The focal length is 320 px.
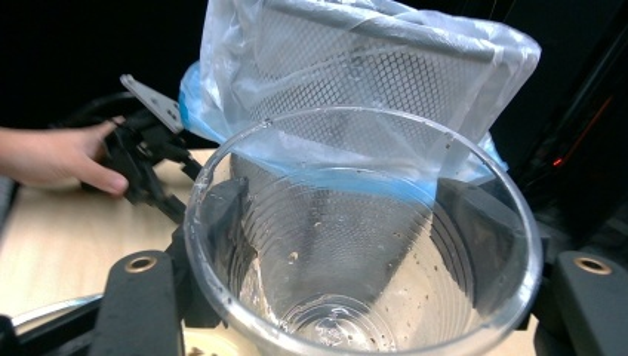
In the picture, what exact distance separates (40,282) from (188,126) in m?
0.21

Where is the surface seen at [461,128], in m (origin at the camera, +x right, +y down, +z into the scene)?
(0.088, -0.029, 0.191)

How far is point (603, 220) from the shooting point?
4.350 feet

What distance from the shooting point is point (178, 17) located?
911 mm

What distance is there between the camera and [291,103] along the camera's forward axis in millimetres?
195

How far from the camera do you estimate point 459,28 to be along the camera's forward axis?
29.5 centimetres

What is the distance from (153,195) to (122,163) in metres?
0.05

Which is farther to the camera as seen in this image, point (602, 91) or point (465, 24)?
point (602, 91)

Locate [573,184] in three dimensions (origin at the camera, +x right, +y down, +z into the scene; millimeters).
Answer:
(1393, 38, 1708)

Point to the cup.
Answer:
[363,238]

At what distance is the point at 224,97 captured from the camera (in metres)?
0.21

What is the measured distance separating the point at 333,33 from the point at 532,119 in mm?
1605

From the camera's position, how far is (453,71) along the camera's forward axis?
166 millimetres

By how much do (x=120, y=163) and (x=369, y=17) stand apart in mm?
308

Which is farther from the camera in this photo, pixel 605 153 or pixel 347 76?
pixel 605 153

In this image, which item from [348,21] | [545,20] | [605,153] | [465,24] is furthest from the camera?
[605,153]

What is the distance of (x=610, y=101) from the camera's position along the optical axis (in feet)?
5.25

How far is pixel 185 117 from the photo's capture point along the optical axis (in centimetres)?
23.6
